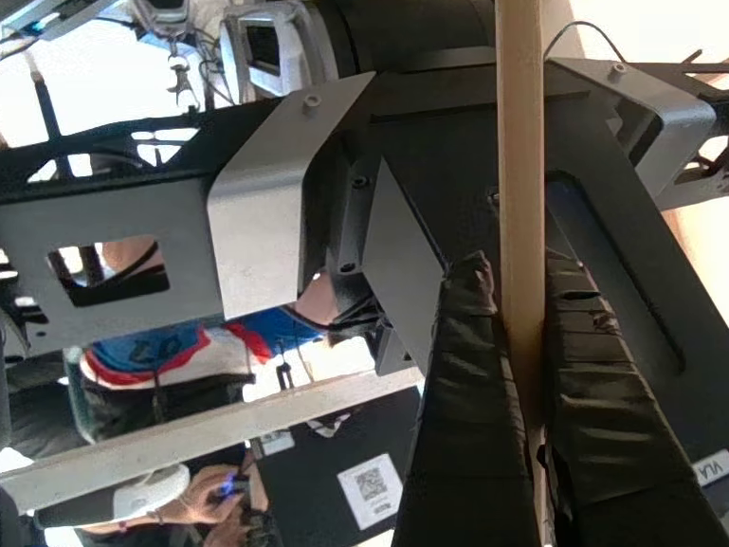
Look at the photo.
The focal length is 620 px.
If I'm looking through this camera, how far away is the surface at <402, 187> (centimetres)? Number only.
34.3
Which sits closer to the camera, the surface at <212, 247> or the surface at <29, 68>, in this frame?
surface at <212, 247>
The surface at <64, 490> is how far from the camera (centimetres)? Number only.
75.5
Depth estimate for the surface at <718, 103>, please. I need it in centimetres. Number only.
41.3
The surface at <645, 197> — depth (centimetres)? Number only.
35.1
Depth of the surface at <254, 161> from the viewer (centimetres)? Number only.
33.8
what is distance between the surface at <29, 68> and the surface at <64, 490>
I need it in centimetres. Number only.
101.6
